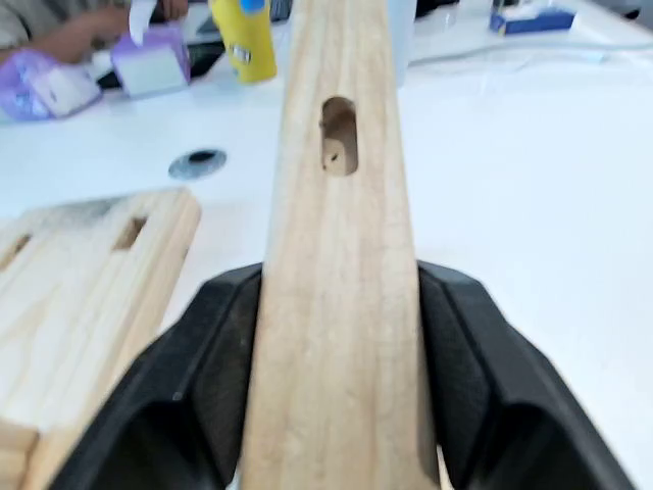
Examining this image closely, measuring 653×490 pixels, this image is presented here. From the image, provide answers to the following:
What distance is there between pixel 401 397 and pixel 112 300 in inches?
6.44

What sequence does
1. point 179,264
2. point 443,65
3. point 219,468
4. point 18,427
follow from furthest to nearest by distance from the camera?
point 443,65 → point 179,264 → point 18,427 → point 219,468

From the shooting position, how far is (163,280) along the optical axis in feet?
0.604

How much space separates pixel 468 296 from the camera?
67mm

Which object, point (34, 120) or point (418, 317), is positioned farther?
point (34, 120)

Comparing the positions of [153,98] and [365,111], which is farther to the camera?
[153,98]

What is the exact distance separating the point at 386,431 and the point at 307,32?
0.143 metres

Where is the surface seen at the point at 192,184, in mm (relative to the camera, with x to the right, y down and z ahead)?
(-126, -70, 283)

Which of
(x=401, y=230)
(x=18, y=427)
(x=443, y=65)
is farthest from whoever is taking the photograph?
(x=443, y=65)

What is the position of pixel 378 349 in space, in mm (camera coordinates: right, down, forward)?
(11, 21, 73)

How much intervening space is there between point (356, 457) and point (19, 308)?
0.676ft

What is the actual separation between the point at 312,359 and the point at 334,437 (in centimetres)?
1.7

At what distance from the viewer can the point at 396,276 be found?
0.267 ft

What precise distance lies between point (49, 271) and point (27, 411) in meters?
0.092

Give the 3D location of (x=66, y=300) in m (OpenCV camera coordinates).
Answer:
(-0.144, 0.022, 0.169)

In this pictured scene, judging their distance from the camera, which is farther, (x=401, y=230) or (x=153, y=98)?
(x=153, y=98)

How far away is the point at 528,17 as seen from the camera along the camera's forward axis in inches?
18.04

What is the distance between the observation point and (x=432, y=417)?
0.225ft

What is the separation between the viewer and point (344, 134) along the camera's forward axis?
109 mm

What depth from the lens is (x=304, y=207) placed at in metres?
0.092

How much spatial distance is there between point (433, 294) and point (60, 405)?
0.520 ft

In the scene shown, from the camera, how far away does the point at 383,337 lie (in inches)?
2.94

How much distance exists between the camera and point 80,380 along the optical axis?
13.6cm
